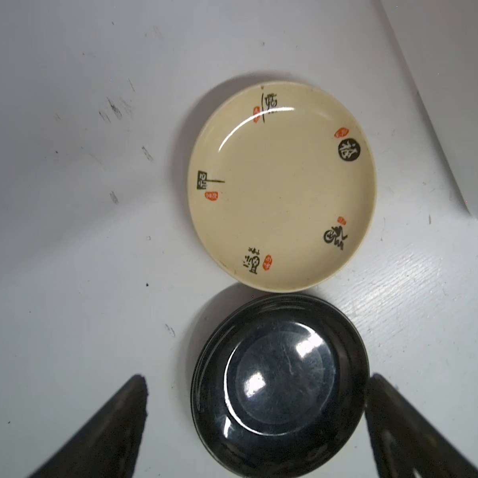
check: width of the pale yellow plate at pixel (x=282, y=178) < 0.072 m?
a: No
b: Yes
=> a
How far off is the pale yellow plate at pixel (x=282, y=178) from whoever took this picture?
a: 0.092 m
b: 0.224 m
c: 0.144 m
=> b
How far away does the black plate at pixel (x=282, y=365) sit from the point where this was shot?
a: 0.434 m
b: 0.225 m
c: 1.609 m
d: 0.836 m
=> b
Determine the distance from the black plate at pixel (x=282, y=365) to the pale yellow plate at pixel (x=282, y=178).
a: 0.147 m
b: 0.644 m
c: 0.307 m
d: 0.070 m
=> a
